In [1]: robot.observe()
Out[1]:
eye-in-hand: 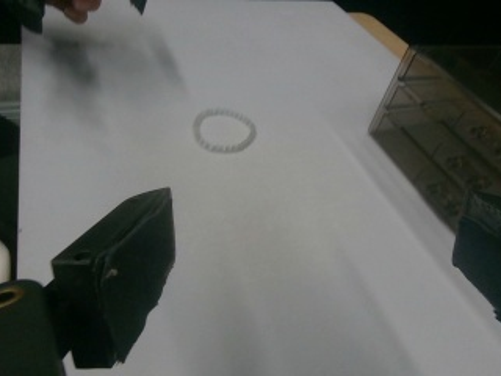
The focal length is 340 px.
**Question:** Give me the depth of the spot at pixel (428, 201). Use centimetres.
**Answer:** around 31 cm

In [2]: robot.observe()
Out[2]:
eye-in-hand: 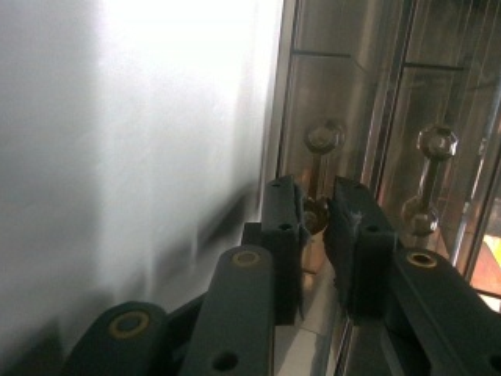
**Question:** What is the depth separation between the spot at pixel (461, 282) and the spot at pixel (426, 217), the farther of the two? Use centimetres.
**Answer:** around 3 cm

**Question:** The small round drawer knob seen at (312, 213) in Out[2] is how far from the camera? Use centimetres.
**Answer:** around 10 cm

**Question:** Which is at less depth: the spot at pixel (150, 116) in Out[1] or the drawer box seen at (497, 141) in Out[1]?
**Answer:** the drawer box seen at (497, 141) in Out[1]

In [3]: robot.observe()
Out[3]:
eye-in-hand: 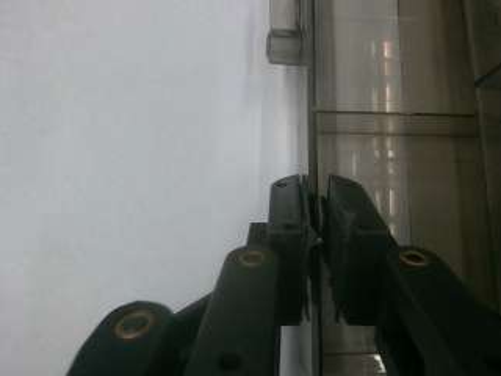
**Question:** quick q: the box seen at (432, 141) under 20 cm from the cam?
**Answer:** yes

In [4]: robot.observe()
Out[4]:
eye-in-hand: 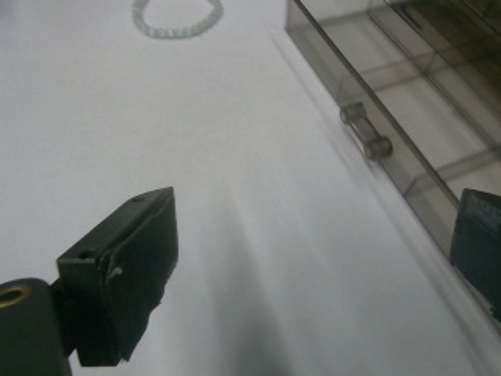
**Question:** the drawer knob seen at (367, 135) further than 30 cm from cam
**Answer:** no

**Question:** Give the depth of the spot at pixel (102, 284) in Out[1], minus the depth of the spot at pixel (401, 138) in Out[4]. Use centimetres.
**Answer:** -9 cm

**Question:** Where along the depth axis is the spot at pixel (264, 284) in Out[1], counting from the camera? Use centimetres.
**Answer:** around 24 cm

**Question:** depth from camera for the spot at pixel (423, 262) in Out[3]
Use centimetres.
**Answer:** around 6 cm

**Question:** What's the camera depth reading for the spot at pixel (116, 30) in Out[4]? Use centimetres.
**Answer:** around 24 cm

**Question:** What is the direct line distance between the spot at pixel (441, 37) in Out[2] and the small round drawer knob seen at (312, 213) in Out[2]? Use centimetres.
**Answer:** around 6 cm

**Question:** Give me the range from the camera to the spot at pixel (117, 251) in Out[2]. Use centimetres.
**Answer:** around 6 cm

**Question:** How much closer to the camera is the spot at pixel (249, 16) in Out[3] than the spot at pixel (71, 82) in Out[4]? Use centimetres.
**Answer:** 8 cm

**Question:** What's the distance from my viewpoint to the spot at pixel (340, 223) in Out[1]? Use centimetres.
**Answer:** around 28 cm

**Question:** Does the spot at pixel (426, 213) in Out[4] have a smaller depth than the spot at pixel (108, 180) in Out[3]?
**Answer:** no

